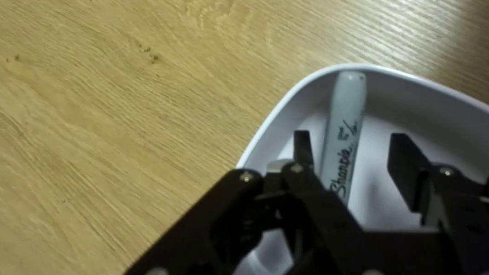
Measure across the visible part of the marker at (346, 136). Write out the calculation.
True size ≈ 1.8 cm
Edge pixels: (325, 133), (359, 139)
Size in the image = √((359 − 325)² + (139 − 133)²) = 35 px
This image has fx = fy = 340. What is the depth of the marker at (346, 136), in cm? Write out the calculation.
Distance from the camera = focal length × true size ÷ size in the image = 340 × 1.8 ÷ 35 = 17.5 cm
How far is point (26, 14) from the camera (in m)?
0.302
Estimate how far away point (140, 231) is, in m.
0.268
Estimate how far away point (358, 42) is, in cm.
24.0
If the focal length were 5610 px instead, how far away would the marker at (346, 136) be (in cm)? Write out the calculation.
Distance from the camera = focal length × true size ÷ size in the image = 5610 × 1.8 ÷ 35 = 288.5 cm
